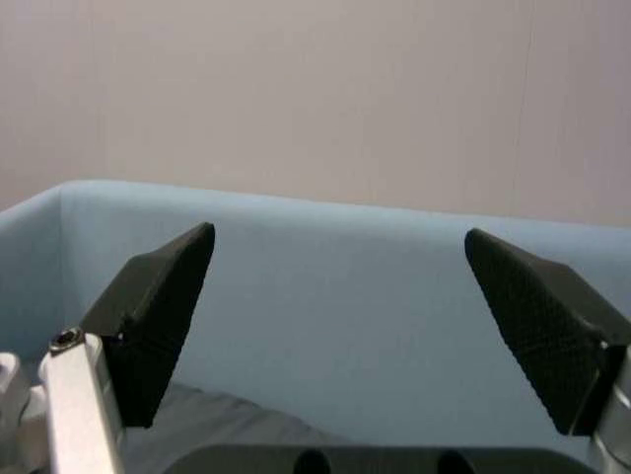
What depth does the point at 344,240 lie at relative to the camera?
26.80 inches

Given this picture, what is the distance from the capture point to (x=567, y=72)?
0.594m

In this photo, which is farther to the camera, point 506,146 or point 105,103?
point 105,103

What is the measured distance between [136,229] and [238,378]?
39.9cm

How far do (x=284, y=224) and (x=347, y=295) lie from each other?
183mm

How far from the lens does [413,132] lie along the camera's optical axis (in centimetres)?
69.3

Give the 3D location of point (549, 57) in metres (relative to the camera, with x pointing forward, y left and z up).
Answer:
(0.598, -0.448, 0.256)

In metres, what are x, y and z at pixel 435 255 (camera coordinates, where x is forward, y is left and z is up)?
(0.627, -0.241, -0.024)

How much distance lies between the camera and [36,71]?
1020 mm

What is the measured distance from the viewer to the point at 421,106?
0.680m

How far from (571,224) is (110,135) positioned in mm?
1172

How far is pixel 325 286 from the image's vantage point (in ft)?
2.305

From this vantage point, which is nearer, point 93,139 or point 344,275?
point 344,275

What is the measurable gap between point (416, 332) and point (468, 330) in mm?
98

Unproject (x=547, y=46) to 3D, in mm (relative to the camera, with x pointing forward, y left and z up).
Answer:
(597, -443, 271)

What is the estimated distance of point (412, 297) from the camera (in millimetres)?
647

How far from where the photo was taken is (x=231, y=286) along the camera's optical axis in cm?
77.0

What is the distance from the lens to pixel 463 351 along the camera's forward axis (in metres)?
0.630

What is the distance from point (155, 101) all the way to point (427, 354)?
85.4 centimetres

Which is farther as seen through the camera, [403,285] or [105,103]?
[105,103]

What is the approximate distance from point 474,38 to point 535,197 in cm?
26.8
